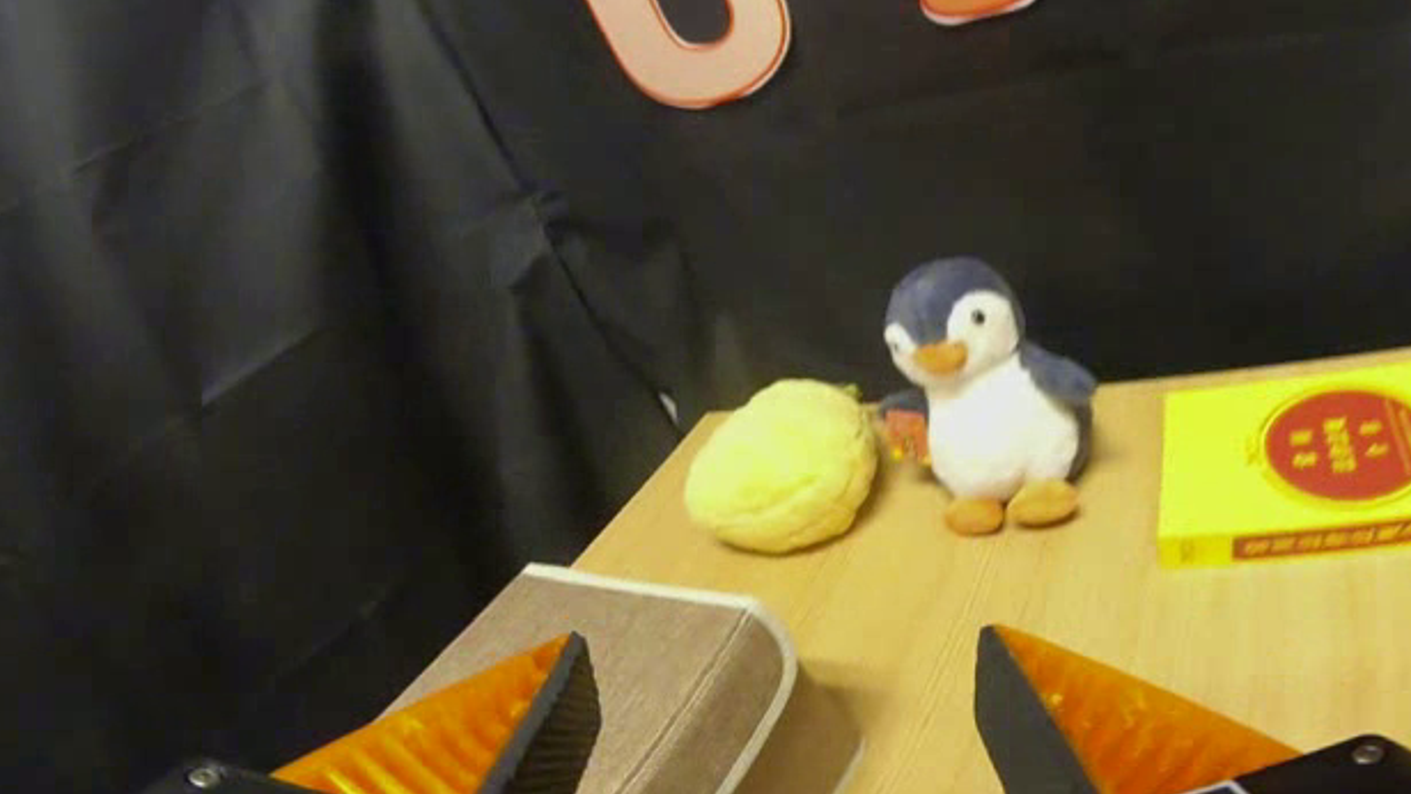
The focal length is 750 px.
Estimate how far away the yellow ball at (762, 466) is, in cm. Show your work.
Real size ≈ 15.4 cm
Opposite edges: (691, 466), (879, 466)
Size in pixels = 879 − 691 = 188 px
Depth = focal length × real size ÷ size in pixels = 750 × 15.4 ÷ 188 = 61.4 cm
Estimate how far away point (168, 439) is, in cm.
70.5
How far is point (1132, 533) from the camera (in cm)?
48.5
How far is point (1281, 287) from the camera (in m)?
0.582
